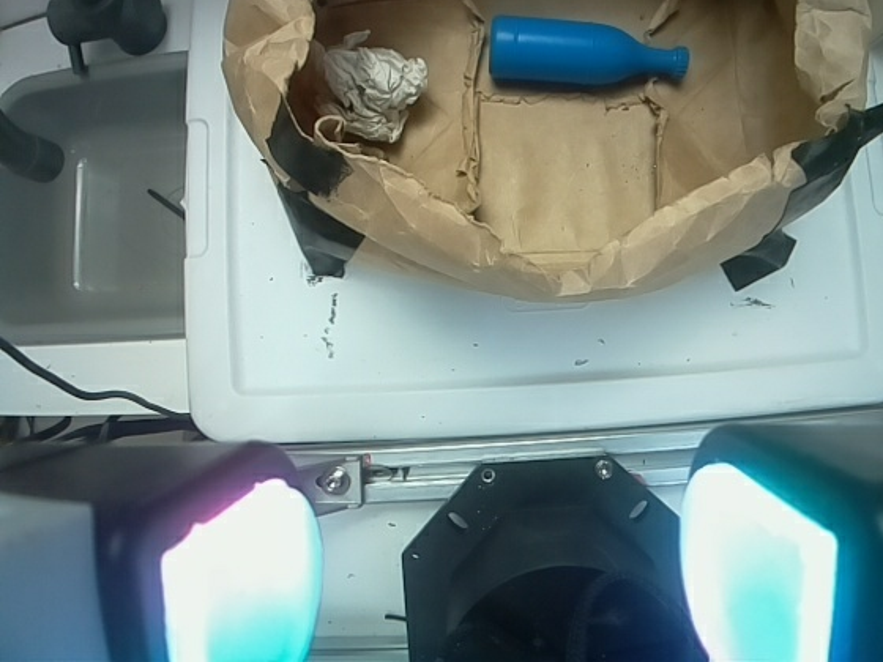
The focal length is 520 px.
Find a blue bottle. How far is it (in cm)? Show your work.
Pixel: (579, 51)
Edge pixels: (491, 49), (687, 64)
Span in pixels = √((687 − 491)² + (64 − 49)²) = 197 px
Physical span ≈ 11.6 cm
Distance from the camera = focal length × physical span / span in pixels = 520 × 11.6 / 197 = 30.6 cm
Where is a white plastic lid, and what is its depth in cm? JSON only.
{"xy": [551, 361], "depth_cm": 30.3}
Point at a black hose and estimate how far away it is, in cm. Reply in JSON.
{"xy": [70, 7], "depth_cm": 29.1}
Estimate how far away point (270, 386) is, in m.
0.303
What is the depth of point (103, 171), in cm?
32.5
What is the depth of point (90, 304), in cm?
31.7
